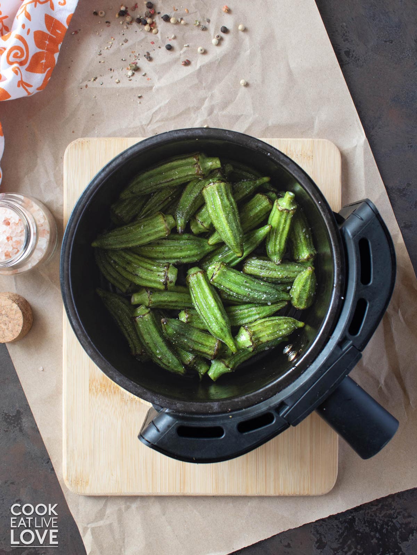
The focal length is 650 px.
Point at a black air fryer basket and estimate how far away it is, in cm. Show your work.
Pixel: (269, 376)
Edge pixels: (77, 204), (397, 423)
Size in the image = sqrt((397 - 77)**2 + (423 - 204)**2) = 388 px
Real size ~ 30.2 cm
Distance from the camera = focal length * real size / size in the image = 650 * 30.2 / 388 = 50.6 cm
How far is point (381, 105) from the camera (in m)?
0.650
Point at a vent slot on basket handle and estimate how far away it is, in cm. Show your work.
Pixel: (365, 261)
Edge pixels: (364, 237), (366, 284)
Size in the image = sqrt((366 - 364)**2 + (284 - 237)**2) = 47 px
Real size ~ 3.8 cm
Distance from the camera = focal length * real size / size in the image = 650 * 3.8 / 47 = 52.6 cm
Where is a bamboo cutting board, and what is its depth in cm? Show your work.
Pixel: (124, 413)
Edge pixels: (138, 141), (179, 493)
Size in the image = sqrt((179 - 138)**2 + (493 - 141)**2) = 354 px
Real size ~ 33.5 cm
Distance from the camera = focal length * real size / size in the image = 650 * 33.5 / 354 = 61.5 cm
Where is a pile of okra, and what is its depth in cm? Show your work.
Pixel: (207, 264)
Edge pixels: (201, 377), (211, 158)
Size in the image = sqrt((211 - 201)**2 + (377 - 158)**2) = 219 px
Real size ~ 19.8 cm
Distance from the camera = focal length * real size / size in the image = 650 * 19.8 / 219 = 58.8 cm
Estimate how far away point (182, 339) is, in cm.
58.1
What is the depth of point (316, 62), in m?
0.636
